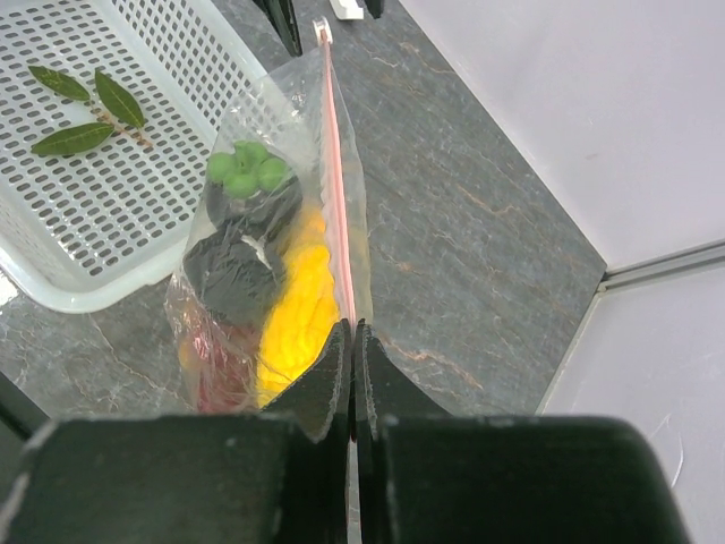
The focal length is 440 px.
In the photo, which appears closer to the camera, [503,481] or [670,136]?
[503,481]

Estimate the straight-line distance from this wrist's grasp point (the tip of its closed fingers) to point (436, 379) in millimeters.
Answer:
415

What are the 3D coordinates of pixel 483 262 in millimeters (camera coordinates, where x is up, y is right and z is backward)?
(15, 174, -627)

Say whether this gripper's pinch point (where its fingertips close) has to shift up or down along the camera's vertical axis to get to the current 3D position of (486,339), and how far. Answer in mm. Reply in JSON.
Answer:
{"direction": "down", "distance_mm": 68}

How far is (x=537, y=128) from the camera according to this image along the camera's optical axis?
0.708 meters

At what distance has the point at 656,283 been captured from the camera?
70.6cm

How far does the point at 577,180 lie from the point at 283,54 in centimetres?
49.7

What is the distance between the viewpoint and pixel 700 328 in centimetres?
57.1

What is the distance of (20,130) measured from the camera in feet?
1.297

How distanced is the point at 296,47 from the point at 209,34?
0.202m

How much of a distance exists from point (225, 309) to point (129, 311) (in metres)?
0.195

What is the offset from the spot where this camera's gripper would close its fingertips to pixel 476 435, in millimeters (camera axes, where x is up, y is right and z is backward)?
(8, 11, 116)

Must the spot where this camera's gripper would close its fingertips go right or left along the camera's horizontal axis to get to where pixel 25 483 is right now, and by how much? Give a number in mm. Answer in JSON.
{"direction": "left", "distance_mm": 22}

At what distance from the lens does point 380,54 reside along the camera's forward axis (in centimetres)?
64.3

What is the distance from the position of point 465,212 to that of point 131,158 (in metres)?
0.428

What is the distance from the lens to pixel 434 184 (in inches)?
24.55

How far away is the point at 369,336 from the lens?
131 millimetres

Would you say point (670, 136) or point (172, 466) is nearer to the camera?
point (172, 466)

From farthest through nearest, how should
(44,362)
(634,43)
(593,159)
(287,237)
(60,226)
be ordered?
(593,159)
(634,43)
(60,226)
(44,362)
(287,237)

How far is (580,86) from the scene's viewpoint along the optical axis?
63.3 centimetres

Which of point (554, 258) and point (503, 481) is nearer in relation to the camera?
point (503, 481)

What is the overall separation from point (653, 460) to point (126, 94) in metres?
0.524

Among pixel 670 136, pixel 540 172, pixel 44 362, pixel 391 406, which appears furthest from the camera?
pixel 540 172

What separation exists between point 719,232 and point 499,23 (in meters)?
0.446

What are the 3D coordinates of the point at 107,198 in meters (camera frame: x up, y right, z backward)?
(0.070, -0.239, -0.414)

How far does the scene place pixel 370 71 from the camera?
62.5 centimetres

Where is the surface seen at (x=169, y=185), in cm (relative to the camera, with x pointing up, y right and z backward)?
(8.8, -19.3, -44.4)
